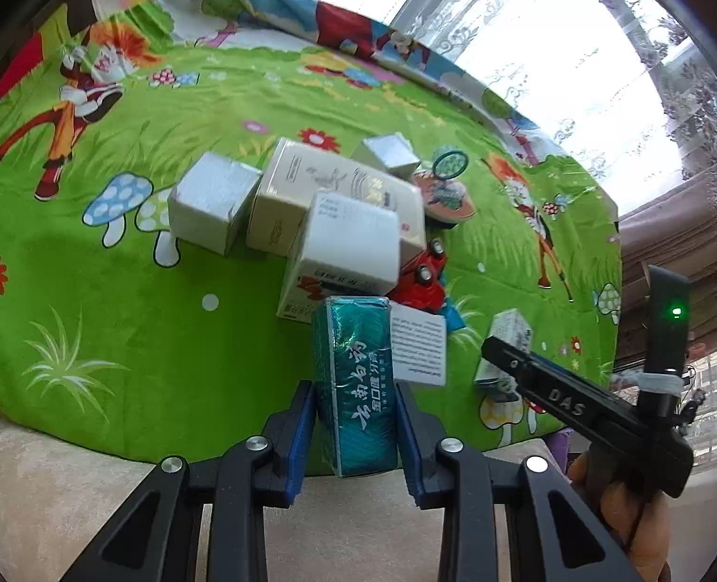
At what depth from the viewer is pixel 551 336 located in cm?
28.6

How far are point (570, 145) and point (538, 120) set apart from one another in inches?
5.74

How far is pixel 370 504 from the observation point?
0.116 metres

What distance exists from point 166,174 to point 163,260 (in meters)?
0.072

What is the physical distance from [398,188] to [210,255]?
12.1 cm

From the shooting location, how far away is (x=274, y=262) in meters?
0.174

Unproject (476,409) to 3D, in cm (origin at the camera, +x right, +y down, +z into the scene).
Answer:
(9.3, 9.1, 20.0)

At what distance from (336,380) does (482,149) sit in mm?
458

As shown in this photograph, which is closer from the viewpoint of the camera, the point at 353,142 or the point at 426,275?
the point at 426,275

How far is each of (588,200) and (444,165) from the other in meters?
0.401

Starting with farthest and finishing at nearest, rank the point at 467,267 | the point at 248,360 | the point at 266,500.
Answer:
the point at 467,267, the point at 248,360, the point at 266,500

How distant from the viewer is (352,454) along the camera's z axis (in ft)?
0.291

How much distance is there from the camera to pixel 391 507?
0.116 metres

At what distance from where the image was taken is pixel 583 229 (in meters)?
0.397

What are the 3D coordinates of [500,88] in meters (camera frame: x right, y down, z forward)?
(0.324, -0.473, 0.489)

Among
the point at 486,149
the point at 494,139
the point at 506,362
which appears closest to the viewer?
the point at 506,362

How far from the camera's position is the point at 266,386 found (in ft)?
0.474

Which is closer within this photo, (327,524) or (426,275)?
(327,524)

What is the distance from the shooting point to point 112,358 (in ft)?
0.362

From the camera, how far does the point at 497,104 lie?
0.490m

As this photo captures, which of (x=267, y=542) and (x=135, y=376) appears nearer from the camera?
(x=267, y=542)

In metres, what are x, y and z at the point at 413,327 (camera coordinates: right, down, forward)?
(0.029, 0.019, 0.151)

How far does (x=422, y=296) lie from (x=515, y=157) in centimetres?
49.4
